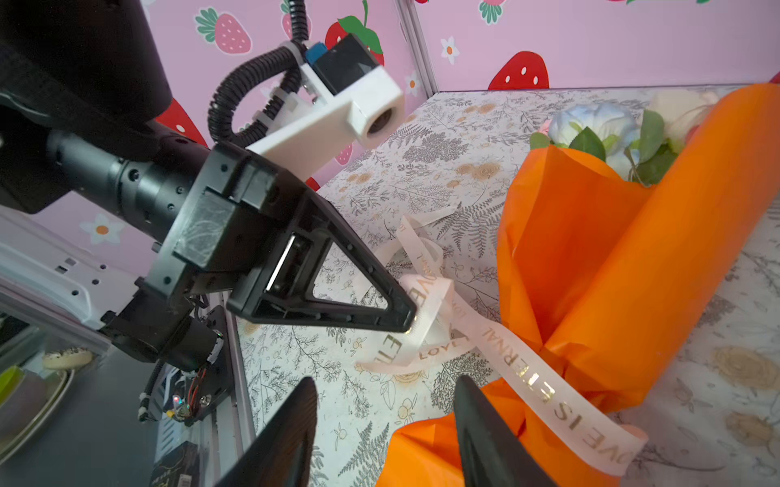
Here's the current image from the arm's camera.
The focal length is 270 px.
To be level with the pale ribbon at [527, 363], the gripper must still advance 5.8 cm.
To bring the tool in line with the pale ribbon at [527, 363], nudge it right.
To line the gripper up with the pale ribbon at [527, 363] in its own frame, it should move 9.2 cm to the right and 5.7 cm down.
